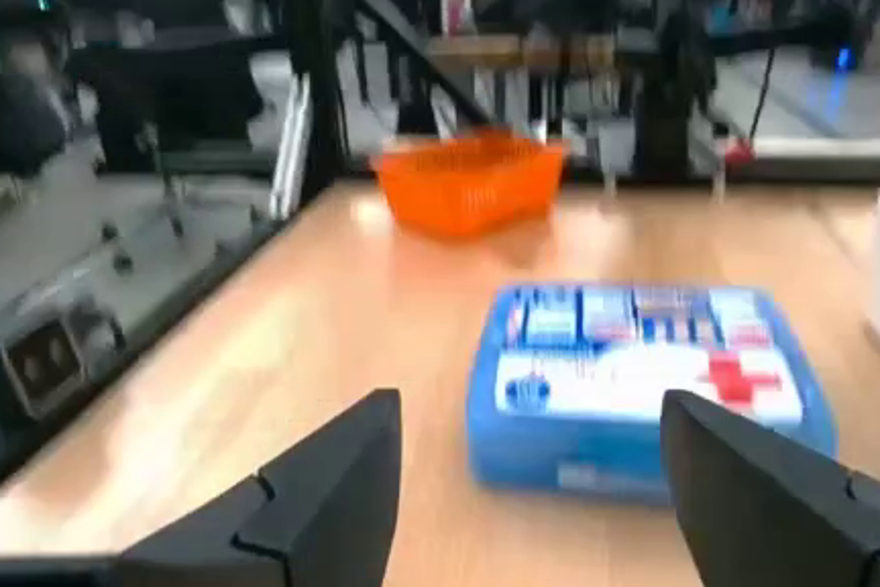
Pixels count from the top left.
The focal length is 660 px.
<question>How far apart sideways are the gripper tips and the blue first-aid box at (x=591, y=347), and in what direction?</question>
<answer>Right: 4.4 centimeters.</answer>
<question>Give the along-axis distance from the fingertip plane to the blue first-aid box.</question>
<answer>About 20.0 centimeters.</answer>
